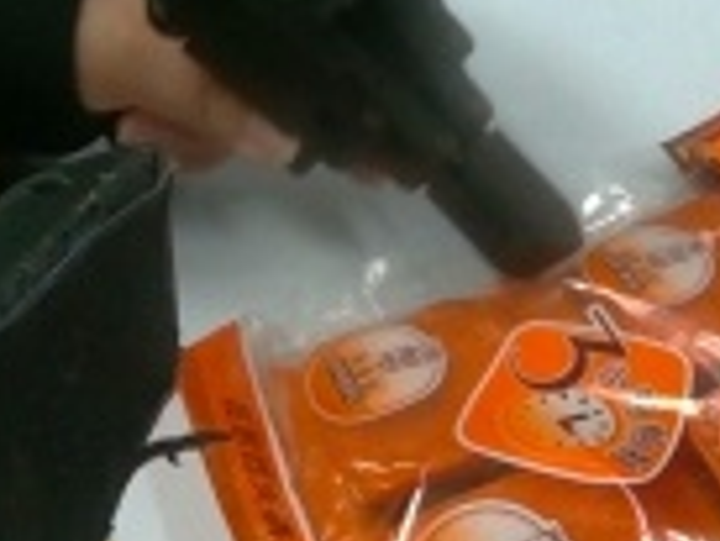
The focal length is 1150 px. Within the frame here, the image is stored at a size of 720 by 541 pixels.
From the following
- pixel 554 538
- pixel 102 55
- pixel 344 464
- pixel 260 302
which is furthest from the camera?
pixel 260 302

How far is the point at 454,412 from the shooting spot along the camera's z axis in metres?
0.281

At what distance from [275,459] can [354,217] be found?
110 mm

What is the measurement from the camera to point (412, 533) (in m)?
0.260

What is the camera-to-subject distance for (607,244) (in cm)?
31.4

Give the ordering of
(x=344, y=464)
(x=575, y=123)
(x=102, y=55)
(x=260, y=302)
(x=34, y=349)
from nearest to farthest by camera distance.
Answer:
(x=34, y=349)
(x=344, y=464)
(x=102, y=55)
(x=260, y=302)
(x=575, y=123)

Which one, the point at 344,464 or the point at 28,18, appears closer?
the point at 344,464

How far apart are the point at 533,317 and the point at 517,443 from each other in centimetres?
4.1

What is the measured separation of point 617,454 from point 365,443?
6.1 cm

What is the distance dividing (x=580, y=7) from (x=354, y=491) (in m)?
0.255

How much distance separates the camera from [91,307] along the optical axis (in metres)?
0.083

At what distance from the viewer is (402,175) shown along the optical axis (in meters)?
0.301

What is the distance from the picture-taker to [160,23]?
29.0 centimetres

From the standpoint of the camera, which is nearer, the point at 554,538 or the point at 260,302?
the point at 554,538

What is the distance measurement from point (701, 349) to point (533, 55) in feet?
0.612

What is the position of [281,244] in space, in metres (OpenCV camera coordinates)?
(-0.025, -0.009, 0.380)

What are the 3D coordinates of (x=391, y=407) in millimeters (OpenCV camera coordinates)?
(9, 33, 288)

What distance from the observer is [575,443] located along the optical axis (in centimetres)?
26.6

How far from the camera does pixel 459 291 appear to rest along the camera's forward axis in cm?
34.5

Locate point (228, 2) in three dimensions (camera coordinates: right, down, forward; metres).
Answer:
(-0.031, -0.065, 0.277)

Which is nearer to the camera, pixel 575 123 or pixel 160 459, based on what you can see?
pixel 160 459

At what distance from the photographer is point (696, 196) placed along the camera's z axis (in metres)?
0.352
